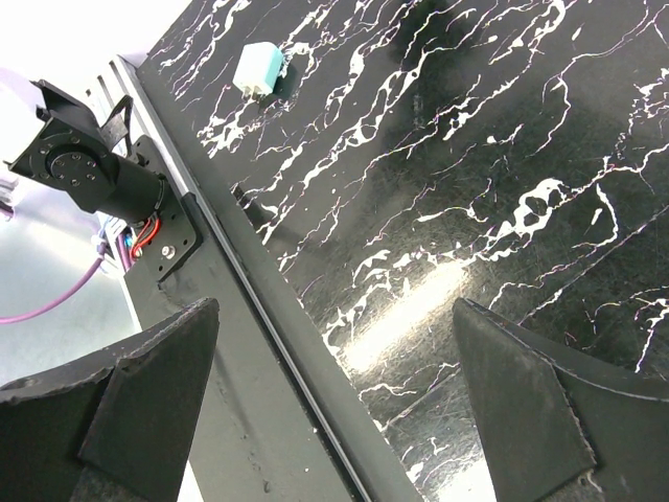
the depth at pixel (581,112), in centimetres? Roughly is fine. Leave out the unit.
=> 28
What depth would a depth sensor at the camera report for pixel (371,52), in centimetres? Roughly is fine. Leave out the unit.
=> 38
Depth estimate for pixel (280,482), please. [centimetres] Roughly is fine. Leave out the unit.
=> 30
I want to know how far pixel (647,140) is from pixel (492,363). [centimetres] Roughly is fine. Leave out the unit.
=> 23
Please tell me the depth of pixel (647,140) as seen from the camera. [centimetres] Roughly is fine. Leave out the unit.
=> 25
Does pixel (492,363) sit beyond the 6 cm mark from the camera? True or false?
=> true
how far away is pixel (384,246) from the camera in this shot
[centimetres] Roughly is fine. Leave out the unit.
=> 32
Checking: how far is pixel (234,453) from my camera right now, in centimetres? Roughly is fine. Leave out the unit.
=> 33
